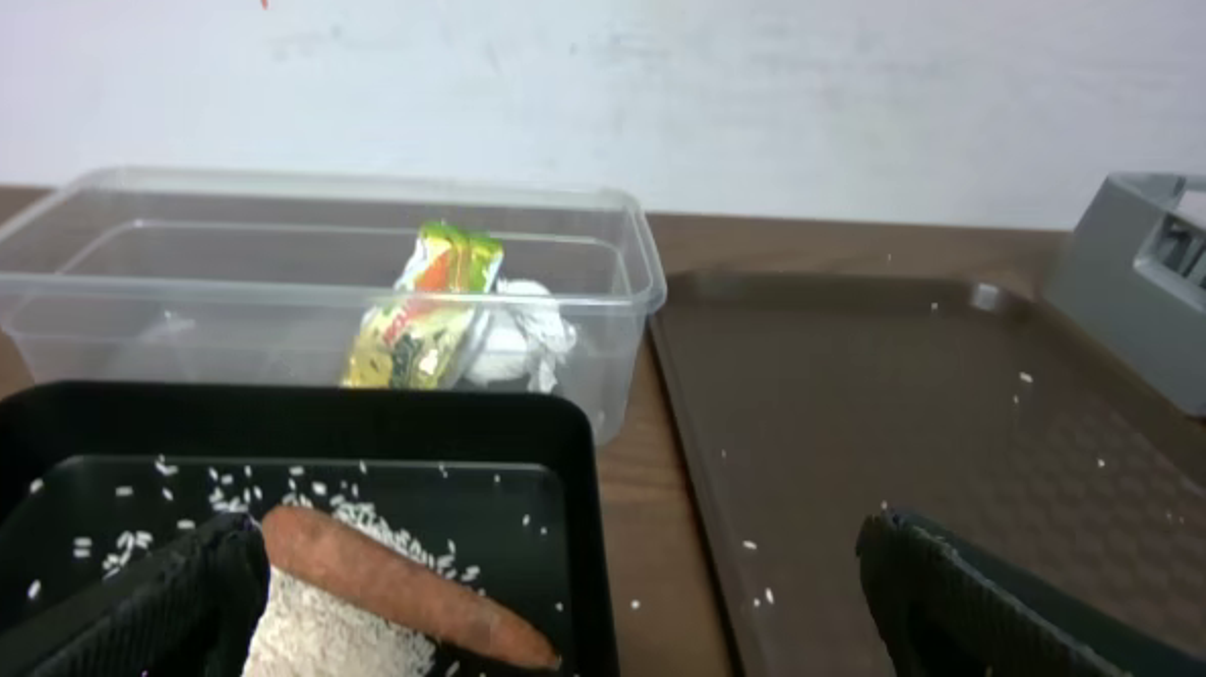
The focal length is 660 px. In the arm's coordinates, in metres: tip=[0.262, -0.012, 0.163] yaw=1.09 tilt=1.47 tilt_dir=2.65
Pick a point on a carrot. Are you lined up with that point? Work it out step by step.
Carrot: at (318, 547)
Where the gripper would land if lowered vertically: below the image
Error right in the image ≈ -0.082 m
Error up in the image ≈ 0.105 m
Image right, in the arm's axes = (cos(yaw), sin(yaw)) = (cos(1.09), sin(1.09)) = (0.462, 0.887)
Image up, in the arm's axes = (-sin(yaw), cos(yaw)) = (-0.887, 0.462)
Move = error right × image right + error up × image up = -0.082 × (0.462, 0.887) + 0.105 × (-0.887, 0.462) = (-0.131, -0.024) m
New position = tip + move = (0.262, -0.012) + (-0.131, -0.024) = (0.131, -0.036) m
Distance to move = √((-0.131)² + (-0.024)²) = 0.133 m
Lined up (within 0.02 m)? 0.133 ≥ 0.02, so no
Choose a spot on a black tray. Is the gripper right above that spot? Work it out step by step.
Black tray: at (74, 434)
Where the gripper would land if lowered vertically: below the image
Error right in the image ≈ -0.222 m
Error up in the image ≈ 0.172 m
Image right, in the arm's axes = (cos(yaw), sin(yaw)) = (cos(1.09), sin(1.09)) = (0.462, 0.887)
Image up, in the arm's axes = (-sin(yaw), cos(yaw)) = (-0.887, 0.462)
Move = error right × image right + error up × image up = -0.222 × (0.462, 0.887) + 0.172 × (-0.887, 0.462) = (-0.255, -0.117) m
New position = tip + move = (0.262, -0.012) + (-0.255, -0.117) = (0.007, -0.129) m
Distance to move = √((-0.255)² + (-0.117)²) = 0.281 m
Lined up (within 0.02 m)? 0.281 ≥ 0.02, so no
